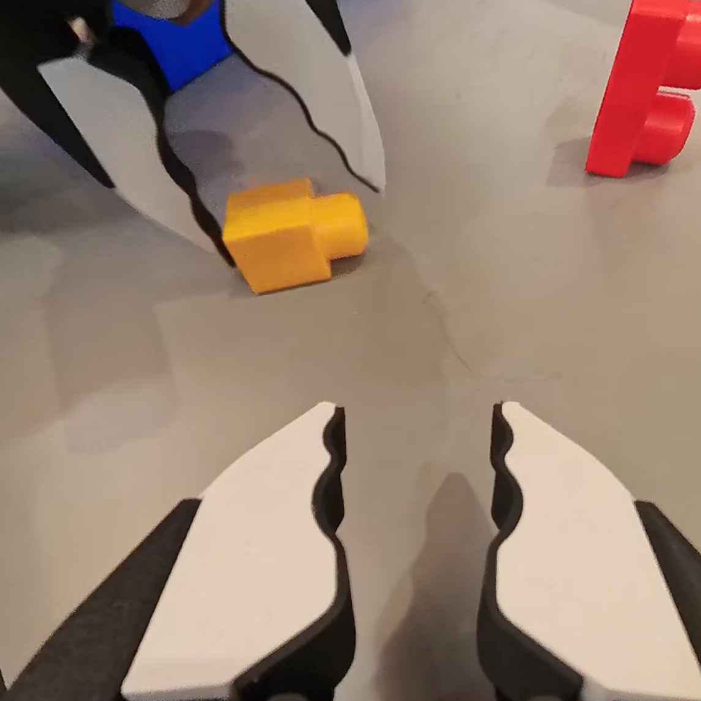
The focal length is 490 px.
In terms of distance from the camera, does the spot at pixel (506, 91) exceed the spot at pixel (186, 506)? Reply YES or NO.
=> YES.
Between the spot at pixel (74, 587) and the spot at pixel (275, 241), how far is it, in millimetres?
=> 157 mm.
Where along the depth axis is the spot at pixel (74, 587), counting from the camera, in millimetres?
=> 185 mm.
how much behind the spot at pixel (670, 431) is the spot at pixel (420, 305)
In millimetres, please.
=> 66 mm.
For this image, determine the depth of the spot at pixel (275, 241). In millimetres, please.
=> 230 mm.
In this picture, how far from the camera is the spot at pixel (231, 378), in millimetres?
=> 227 mm.
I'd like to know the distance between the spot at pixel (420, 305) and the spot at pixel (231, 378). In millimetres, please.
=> 89 mm.
